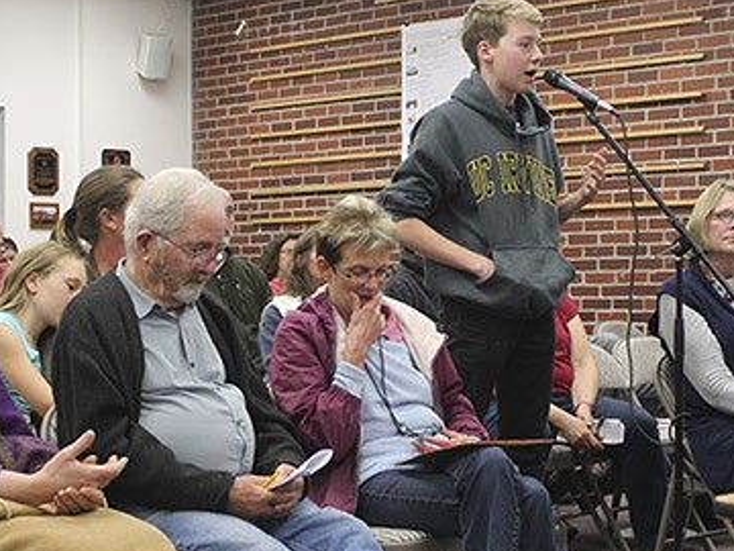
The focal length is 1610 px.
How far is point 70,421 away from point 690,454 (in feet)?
8.08

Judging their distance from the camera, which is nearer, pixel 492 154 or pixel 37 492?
pixel 37 492

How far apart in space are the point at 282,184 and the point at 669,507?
5.39m

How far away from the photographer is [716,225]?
4.82m

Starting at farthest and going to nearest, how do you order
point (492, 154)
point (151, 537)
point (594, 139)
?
point (594, 139), point (492, 154), point (151, 537)

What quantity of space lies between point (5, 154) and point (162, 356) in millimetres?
6875

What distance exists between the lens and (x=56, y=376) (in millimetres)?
2958

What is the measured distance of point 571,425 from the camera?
509 cm

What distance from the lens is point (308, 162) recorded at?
9.72 metres

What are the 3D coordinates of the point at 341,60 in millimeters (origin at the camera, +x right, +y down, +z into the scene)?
(-151, -1277, 9511)

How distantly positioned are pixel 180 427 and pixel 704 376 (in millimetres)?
2196

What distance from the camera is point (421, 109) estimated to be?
900cm

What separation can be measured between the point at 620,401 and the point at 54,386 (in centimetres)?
329

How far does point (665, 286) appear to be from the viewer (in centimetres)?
476

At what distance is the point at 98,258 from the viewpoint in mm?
3892

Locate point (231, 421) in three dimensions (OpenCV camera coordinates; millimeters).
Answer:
(-258, 277, 3058)

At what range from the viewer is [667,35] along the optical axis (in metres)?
7.98

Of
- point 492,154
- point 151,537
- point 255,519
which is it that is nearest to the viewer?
point 151,537

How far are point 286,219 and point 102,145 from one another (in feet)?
4.11

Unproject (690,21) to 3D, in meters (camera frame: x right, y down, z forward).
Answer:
(1.59, -1.25, 7.86)

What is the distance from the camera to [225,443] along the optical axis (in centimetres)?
303

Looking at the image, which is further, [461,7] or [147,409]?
[461,7]

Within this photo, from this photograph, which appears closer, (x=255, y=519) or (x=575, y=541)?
(x=255, y=519)
